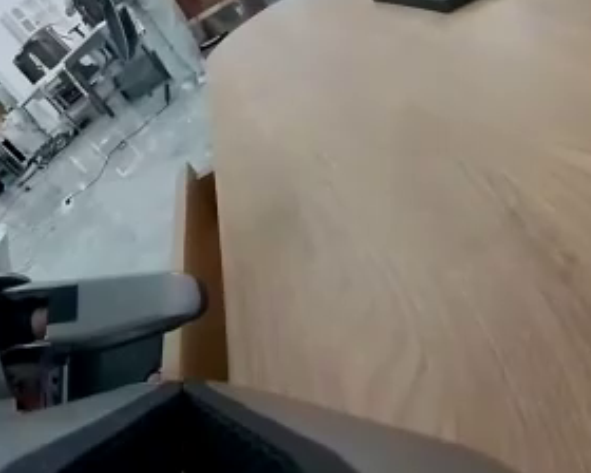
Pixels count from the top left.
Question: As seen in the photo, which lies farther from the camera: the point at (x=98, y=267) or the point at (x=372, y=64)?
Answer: The point at (x=98, y=267).

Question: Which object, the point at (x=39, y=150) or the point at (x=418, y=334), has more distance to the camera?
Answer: The point at (x=39, y=150).

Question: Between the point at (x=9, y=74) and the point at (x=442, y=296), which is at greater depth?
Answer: The point at (x=9, y=74).

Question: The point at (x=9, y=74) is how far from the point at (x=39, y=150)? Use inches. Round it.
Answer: 45 in.

